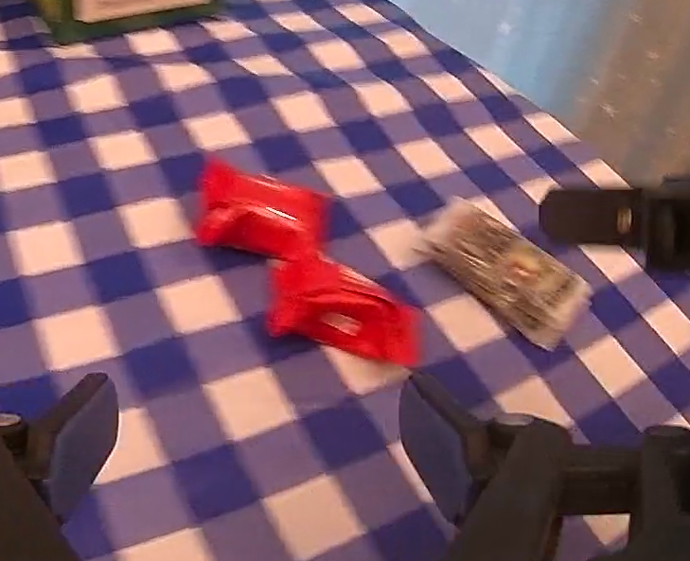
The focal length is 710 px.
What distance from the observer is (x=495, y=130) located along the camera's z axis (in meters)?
0.446

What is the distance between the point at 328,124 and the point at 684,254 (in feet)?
0.951

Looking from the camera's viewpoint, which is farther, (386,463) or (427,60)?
(427,60)

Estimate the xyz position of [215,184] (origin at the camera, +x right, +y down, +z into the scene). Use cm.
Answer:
(-6.0, -4.5, 32.3)

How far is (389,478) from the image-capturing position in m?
0.268

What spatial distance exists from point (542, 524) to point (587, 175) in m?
0.394

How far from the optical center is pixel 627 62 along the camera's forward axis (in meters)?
1.112

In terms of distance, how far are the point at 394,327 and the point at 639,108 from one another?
1039 millimetres

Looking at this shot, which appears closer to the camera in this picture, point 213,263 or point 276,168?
point 213,263

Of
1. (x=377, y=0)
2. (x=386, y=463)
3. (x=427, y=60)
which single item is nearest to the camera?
(x=386, y=463)

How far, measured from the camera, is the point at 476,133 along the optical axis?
1.441ft

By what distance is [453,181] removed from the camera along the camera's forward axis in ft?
1.318

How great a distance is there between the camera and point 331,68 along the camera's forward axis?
0.453m

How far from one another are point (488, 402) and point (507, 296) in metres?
0.053

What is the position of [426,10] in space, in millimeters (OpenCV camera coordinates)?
(113, -353, 885)

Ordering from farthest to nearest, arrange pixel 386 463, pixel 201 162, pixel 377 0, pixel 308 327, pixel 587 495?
pixel 377 0
pixel 201 162
pixel 308 327
pixel 386 463
pixel 587 495

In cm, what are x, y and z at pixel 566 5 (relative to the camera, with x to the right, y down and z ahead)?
(33.4, -39.4, 94.9)

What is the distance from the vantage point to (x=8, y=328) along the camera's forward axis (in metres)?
0.273

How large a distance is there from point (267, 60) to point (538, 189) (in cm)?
19.3

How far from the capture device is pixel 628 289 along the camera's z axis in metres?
0.368

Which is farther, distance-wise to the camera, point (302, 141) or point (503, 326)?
point (302, 141)

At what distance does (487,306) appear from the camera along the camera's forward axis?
34.0cm

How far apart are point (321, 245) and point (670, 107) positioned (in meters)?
1.017
